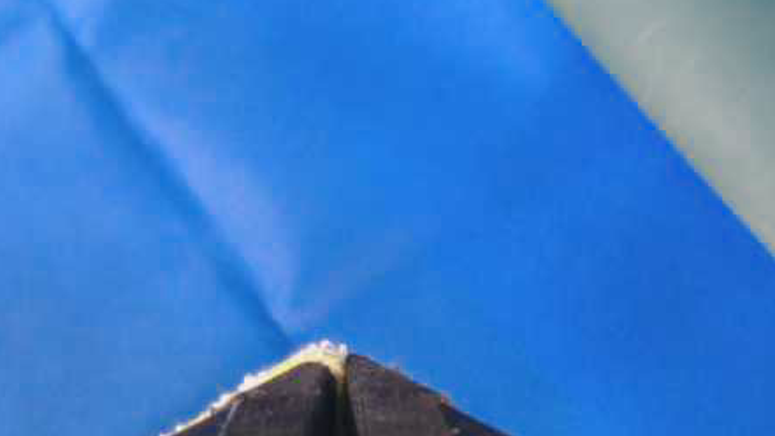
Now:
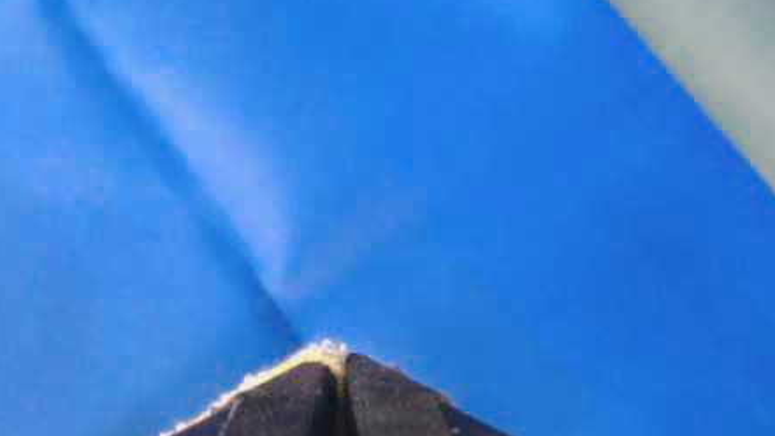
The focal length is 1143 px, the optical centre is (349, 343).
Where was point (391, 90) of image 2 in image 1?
[389, 136]
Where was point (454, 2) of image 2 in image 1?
[446, 56]
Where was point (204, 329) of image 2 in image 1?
[217, 356]
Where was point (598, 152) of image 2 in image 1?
[581, 190]
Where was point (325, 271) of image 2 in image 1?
[330, 302]
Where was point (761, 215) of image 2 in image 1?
[732, 246]
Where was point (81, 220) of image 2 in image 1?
[103, 258]
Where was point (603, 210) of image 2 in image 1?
[586, 243]
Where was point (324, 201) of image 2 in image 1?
[328, 238]
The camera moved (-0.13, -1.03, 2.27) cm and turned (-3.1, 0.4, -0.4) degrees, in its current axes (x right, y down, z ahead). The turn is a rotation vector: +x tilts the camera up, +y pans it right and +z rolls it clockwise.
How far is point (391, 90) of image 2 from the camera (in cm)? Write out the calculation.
Same point in image 1: (389, 136)
Lens distortion: small
Without the rotation = (389, 136) rotated by (3.1, -0.4, 0.4) degrees = (383, 72)
Disparity in y = 72 − 90 = -18 px
Pixels from centre = 72 − 343 = -271 px
Depth = (focal length × move down − pixels from centre × move ahead) / disparity = (1143 × (-1.03) − (-271) × 2.27) / (-18) = (-1177.29 − (-615.17)) / (-18) = -562.12 / (-18) = 31.2 cm
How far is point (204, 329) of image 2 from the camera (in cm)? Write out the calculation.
Same point in image 1: (217, 356)
Lens distortion: small
Without the rotation = (217, 356) rotated by (3.1, -0.4, 0.4) degrees = (209, 293)
Disparity in y = 293 − 329 = -36 px
Pixels from centre = 293 − 343 = -50 px
Depth = (focal length × move down − pixels from centre × move ahead) / disparity = (1143 × (-1.03) − (-50) × 2.27) / (-36) = (-1177.29 − (-113.5)) / (-36) = -1063.79 / (-36) = 29.5 cm
